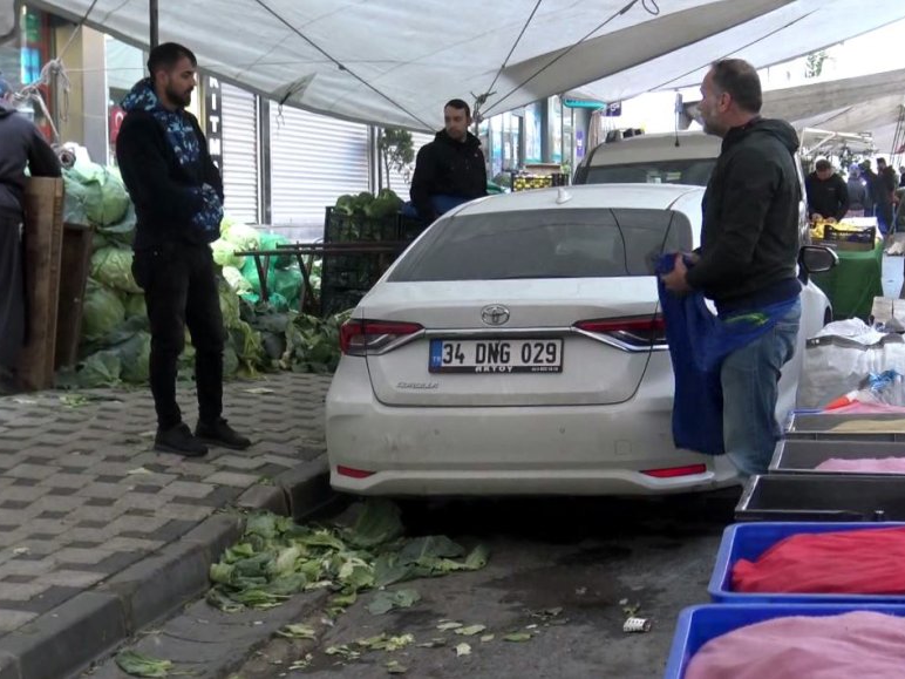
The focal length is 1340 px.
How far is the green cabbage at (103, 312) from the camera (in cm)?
907.8
